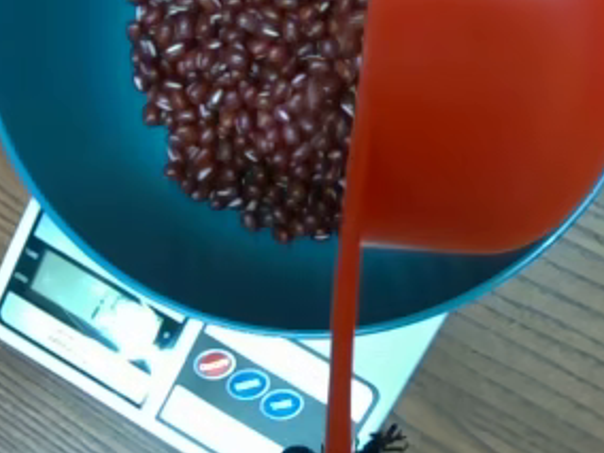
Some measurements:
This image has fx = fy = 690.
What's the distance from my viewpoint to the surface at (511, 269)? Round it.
The surface at (511, 269) appears at a camera distance of 0.15 m.
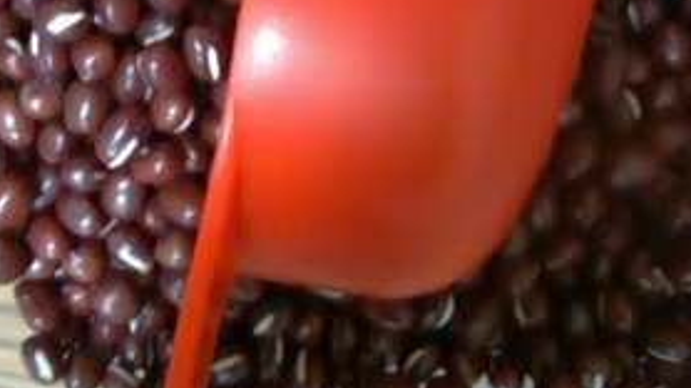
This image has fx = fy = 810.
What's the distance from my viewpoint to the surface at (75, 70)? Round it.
The surface at (75, 70) appears at a camera distance of 0.10 m.
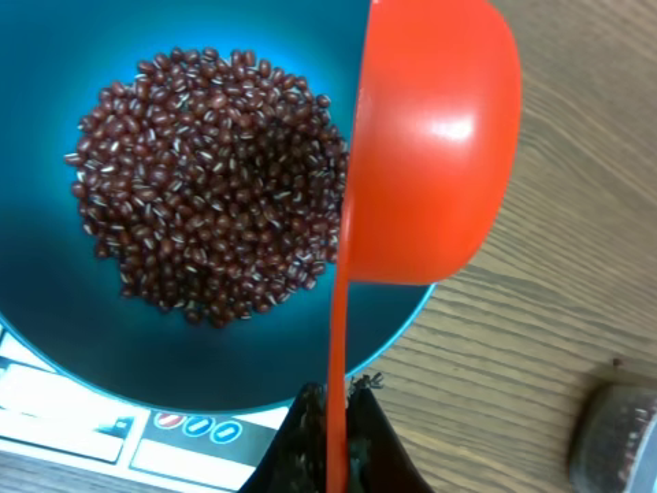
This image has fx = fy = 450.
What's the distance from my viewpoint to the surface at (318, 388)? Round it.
The surface at (318, 388) appears at a camera distance of 0.09 m.
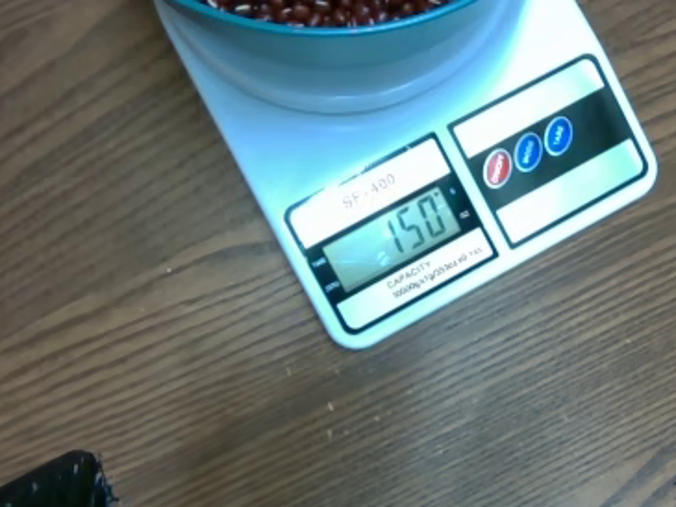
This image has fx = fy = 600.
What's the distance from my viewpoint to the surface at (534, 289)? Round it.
The surface at (534, 289) appears at a camera distance of 0.25 m.
